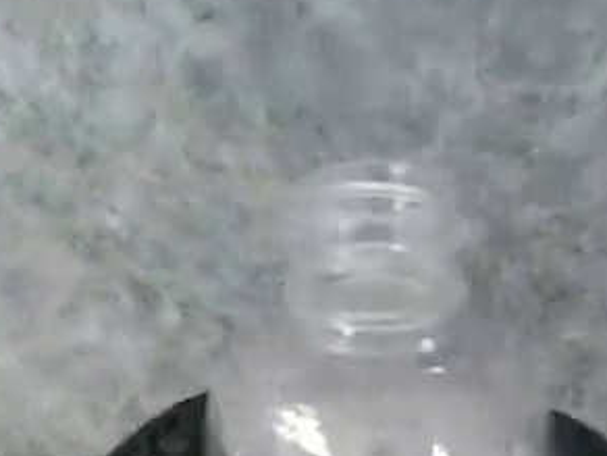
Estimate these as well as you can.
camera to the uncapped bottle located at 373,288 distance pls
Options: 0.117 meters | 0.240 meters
0.117 meters
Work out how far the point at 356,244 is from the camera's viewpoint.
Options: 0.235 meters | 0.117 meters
0.117 meters
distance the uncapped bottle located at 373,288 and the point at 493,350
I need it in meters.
0.019 meters
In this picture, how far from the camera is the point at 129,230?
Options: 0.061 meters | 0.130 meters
0.130 meters
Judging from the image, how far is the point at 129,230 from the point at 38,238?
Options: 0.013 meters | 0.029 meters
0.013 meters
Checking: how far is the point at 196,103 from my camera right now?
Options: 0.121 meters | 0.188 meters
0.121 meters
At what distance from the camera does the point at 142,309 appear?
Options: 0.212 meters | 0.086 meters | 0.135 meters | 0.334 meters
0.135 meters
